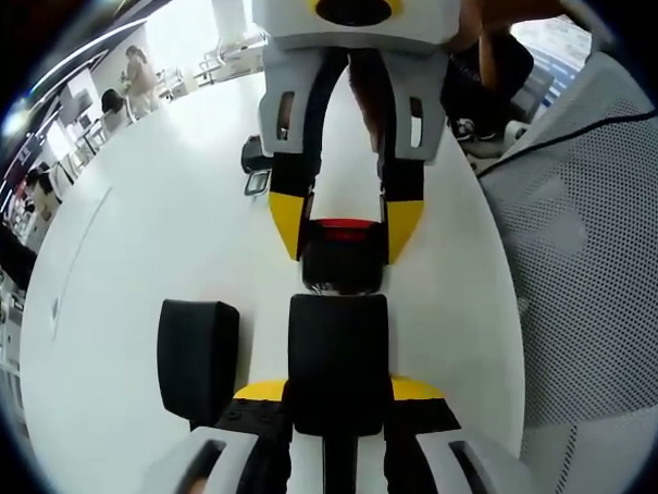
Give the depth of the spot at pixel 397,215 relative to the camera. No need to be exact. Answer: 127 mm
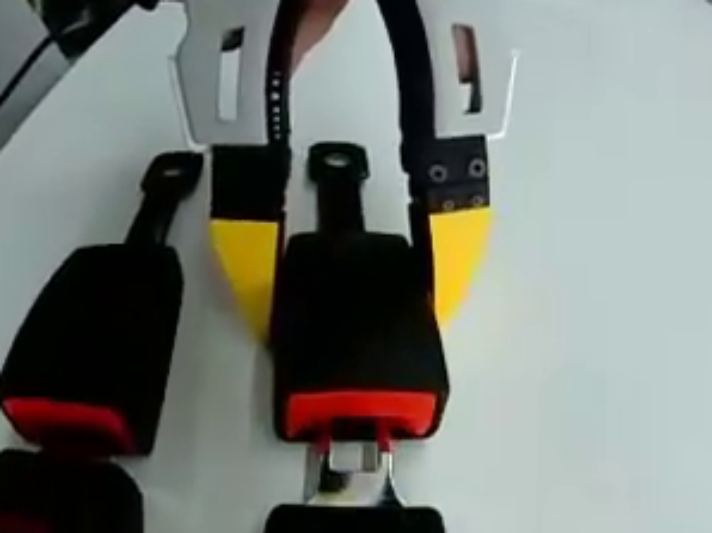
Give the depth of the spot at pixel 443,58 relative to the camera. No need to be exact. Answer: 138 mm
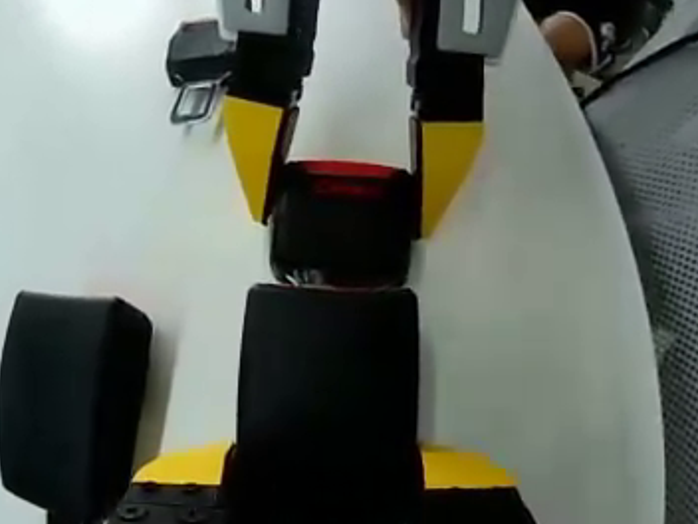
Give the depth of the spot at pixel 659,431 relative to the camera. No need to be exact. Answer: 128 mm
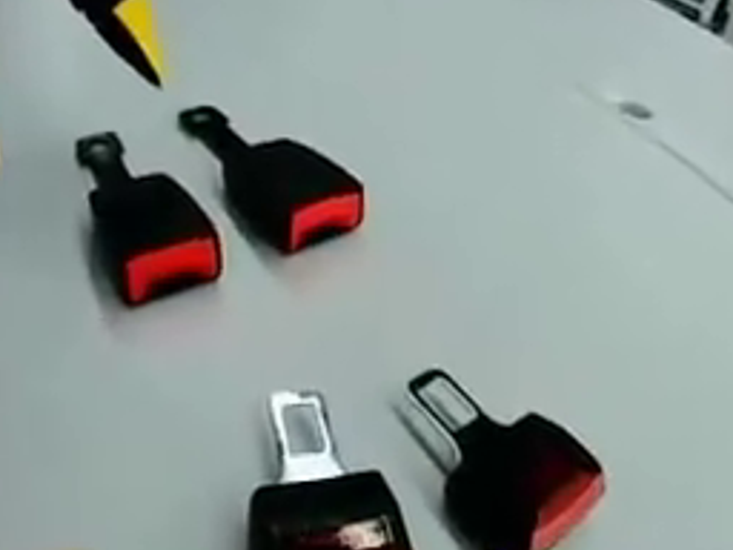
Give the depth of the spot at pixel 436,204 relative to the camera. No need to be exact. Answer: 371 mm
